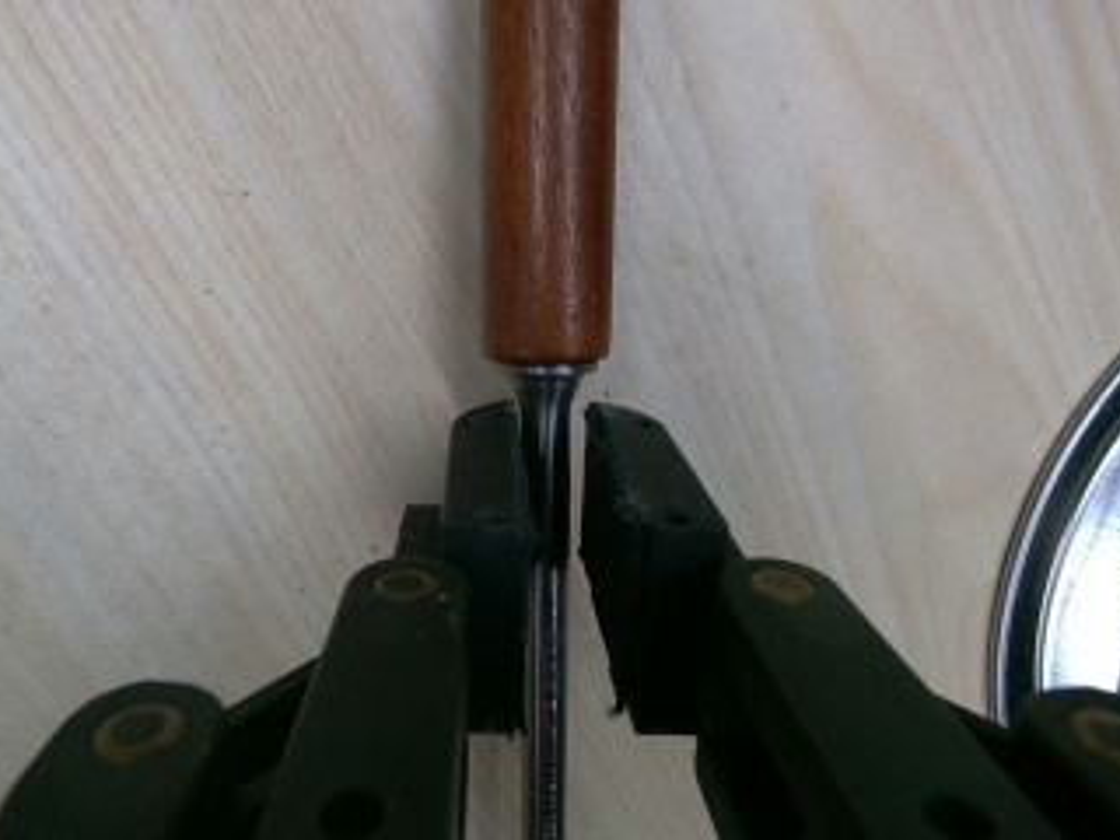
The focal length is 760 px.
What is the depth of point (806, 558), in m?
0.13
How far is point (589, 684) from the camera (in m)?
0.13
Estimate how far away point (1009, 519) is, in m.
0.14
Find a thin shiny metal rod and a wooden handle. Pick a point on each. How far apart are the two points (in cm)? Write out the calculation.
Thin shiny metal rod: at (544, 386), depth ≈ 8.8 cm
Wooden handle: at (551, 36), depth ≈ 7.8 cm
Difference in the image plane ≈ 3.6 cm
Depth difference = 8.8 − 7.8 = 1.0 cm
Total distance = √(difference in the image plane² + depth difference²) = √(3.6² + 1.0²) = 3.7 cm
